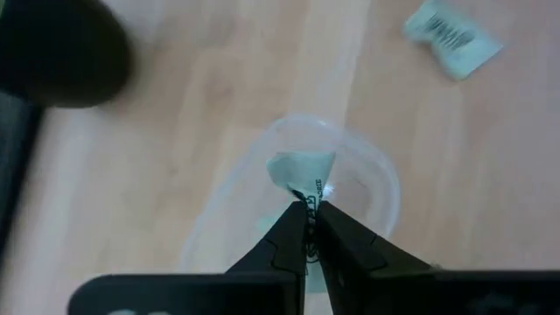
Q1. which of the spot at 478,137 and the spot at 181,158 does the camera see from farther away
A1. I'd go with the spot at 181,158.

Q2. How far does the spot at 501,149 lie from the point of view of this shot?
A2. It's 6.9 inches away.

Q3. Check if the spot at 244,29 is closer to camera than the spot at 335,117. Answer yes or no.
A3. No.

